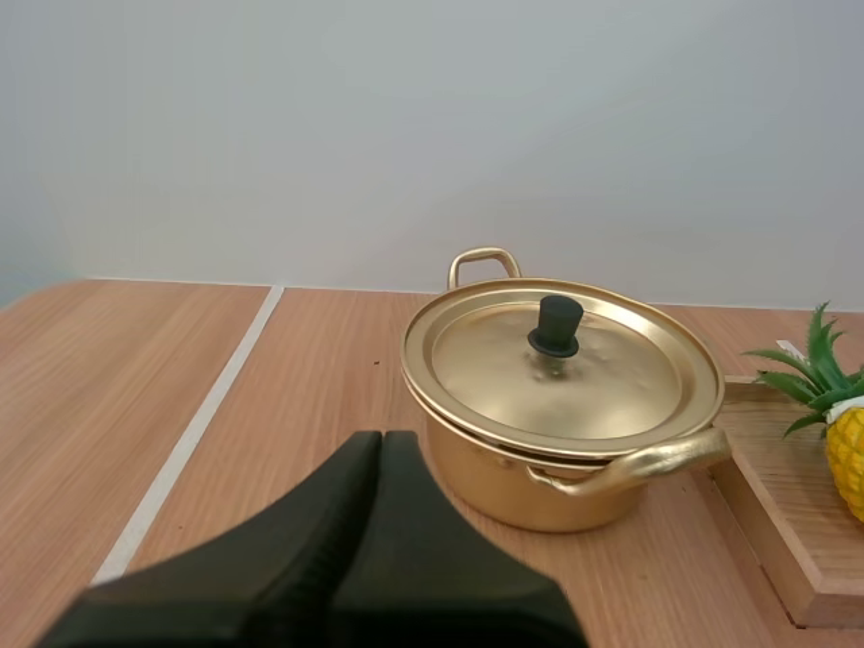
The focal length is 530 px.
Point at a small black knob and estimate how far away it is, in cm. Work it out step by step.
Location: (554, 326)
Opposite edges: (549, 353), (567, 297)
Apparent span = sqrt((567 - 549)^2 + (353 - 297)^2) = 59 px
Real span ≈ 3.2 cm
Distance from the camera = focal length * real span / apparent span = 530 * 3.2 / 59 = 28.7 cm
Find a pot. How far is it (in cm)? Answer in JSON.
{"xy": [520, 488], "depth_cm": 24.6}
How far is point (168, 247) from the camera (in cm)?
47.7
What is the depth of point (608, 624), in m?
0.232
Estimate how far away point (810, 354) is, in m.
0.310
